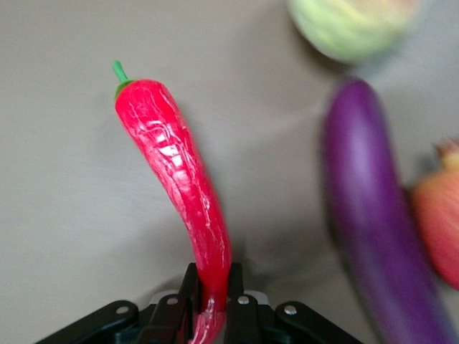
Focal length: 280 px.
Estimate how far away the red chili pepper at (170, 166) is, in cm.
13.7
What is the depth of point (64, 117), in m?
0.17
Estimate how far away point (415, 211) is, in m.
0.15
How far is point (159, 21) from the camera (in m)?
0.18
